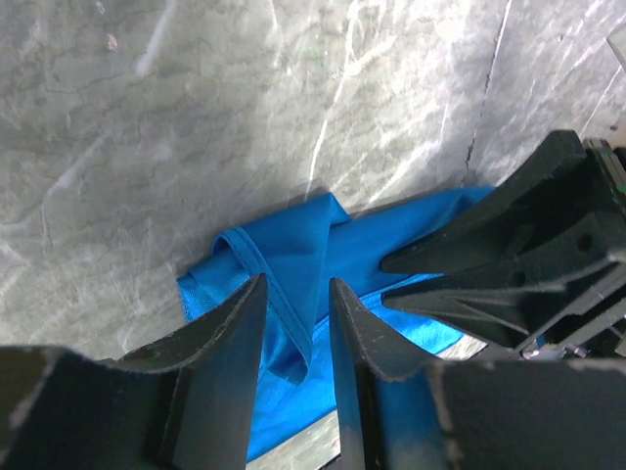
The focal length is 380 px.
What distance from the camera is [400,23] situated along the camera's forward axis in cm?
16.7

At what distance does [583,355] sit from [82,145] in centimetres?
68.6

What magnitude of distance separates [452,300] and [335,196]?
0.09m

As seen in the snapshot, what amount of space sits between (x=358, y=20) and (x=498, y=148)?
0.16m

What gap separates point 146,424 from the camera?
0.05 metres

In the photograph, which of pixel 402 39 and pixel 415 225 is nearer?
pixel 402 39

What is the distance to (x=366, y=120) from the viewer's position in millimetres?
183

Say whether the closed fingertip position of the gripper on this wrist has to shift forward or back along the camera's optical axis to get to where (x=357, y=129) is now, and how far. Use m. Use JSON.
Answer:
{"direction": "forward", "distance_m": 0.033}

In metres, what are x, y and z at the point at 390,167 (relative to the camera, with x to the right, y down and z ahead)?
(0.043, -0.038, 0.210)

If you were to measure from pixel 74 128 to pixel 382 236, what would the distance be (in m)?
0.16

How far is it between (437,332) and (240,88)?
0.26 metres

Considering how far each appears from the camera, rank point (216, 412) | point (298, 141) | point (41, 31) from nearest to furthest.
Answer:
point (216, 412) → point (41, 31) → point (298, 141)

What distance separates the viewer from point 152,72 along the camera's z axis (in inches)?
4.72

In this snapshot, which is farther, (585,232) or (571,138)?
(571,138)

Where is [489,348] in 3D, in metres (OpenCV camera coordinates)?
(0.229, 0.142, 0.490)

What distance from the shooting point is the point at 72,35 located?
0.342ft

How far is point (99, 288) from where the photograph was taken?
0.14 meters

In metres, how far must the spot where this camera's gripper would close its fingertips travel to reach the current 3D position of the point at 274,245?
0.02

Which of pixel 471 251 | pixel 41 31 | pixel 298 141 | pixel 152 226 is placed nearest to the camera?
pixel 41 31

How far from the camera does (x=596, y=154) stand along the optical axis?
168 millimetres

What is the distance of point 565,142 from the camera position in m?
0.17

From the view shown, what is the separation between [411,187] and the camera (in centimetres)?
23.0

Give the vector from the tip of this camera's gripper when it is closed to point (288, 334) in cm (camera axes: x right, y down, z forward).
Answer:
(-0.4, 2.3, 1.3)

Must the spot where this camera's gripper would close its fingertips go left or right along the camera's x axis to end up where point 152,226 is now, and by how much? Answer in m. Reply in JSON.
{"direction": "left", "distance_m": 0.055}

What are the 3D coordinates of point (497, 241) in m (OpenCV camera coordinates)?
(0.105, 0.002, 0.215)

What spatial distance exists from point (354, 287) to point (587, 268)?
0.400ft

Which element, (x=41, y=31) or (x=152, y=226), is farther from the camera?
(x=152, y=226)
